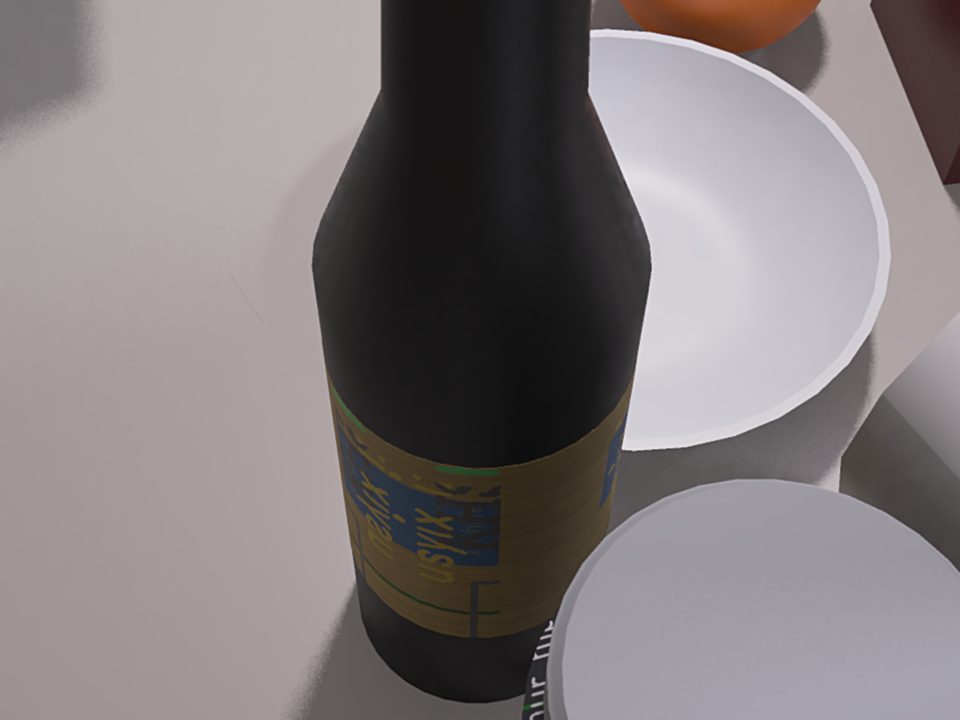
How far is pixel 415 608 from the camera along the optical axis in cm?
31.7

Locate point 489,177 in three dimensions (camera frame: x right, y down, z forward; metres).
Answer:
(0.001, -0.027, 0.216)

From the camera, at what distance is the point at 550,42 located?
19.9cm

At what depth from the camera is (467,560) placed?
290 millimetres

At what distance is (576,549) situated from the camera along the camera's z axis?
30.4 centimetres

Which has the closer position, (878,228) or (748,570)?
(748,570)

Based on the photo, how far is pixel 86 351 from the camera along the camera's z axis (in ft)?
1.35

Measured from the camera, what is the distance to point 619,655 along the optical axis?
0.660ft

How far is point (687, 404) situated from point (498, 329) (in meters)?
0.17

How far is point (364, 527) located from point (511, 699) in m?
0.08

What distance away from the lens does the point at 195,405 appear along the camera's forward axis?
402mm

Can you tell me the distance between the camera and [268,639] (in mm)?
364

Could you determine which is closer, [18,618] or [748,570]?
[748,570]

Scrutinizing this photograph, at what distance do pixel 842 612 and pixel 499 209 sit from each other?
7.7 cm

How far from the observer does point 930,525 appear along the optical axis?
0.881 feet

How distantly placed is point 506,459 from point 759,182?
0.20 m

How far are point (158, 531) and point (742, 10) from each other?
8.99 inches

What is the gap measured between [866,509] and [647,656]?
41 millimetres

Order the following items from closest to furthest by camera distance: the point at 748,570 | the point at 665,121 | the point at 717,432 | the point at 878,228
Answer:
the point at 748,570
the point at 717,432
the point at 878,228
the point at 665,121

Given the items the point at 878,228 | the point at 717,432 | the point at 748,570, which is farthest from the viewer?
the point at 878,228

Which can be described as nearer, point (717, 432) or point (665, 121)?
point (717, 432)

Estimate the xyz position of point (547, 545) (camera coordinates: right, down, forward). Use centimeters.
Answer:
(1.4, 3.7, 29.2)

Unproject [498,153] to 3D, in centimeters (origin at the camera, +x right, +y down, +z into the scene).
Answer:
(0.3, -3.0, 21.2)
